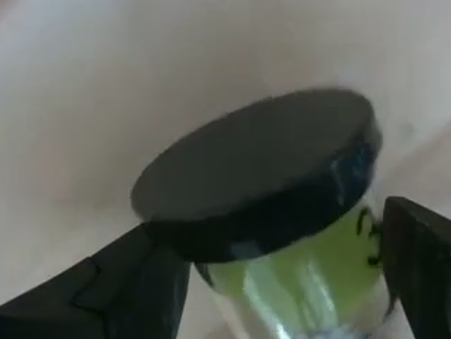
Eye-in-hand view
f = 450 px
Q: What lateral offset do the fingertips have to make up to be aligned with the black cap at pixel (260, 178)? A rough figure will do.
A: 0.01 metres to the left
